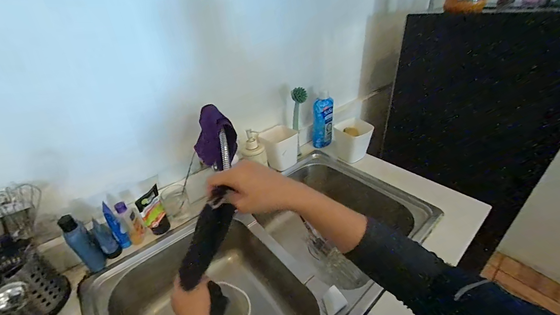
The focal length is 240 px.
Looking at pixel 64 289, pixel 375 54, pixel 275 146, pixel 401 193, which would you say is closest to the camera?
pixel 64 289

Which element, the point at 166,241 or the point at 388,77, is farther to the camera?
the point at 388,77

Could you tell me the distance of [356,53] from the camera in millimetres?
1057

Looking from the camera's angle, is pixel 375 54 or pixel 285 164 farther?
pixel 375 54

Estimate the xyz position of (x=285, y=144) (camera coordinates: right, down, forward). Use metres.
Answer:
(0.018, -0.047, 0.852)

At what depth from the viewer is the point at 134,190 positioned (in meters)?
0.671

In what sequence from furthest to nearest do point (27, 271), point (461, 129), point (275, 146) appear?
point (275, 146) > point (461, 129) > point (27, 271)

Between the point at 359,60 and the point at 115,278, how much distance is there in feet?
3.793

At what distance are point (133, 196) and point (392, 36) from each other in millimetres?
1237

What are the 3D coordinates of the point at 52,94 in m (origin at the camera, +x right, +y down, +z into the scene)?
(-0.550, -0.153, 0.588)

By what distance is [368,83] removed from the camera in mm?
1301

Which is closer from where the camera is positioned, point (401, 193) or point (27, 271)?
point (27, 271)

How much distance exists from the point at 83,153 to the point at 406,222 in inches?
35.18

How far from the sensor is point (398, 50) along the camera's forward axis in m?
1.095

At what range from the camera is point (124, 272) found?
0.590 m

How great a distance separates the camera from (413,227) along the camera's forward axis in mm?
694

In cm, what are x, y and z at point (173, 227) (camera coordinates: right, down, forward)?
(-30.4, 20.0, 69.4)

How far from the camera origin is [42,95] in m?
0.569

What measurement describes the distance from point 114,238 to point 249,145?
17.04 inches

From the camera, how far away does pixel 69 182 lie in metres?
0.577

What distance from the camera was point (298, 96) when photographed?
2.626 feet

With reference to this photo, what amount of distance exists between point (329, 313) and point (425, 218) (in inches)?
15.35

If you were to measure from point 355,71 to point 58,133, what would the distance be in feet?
3.498
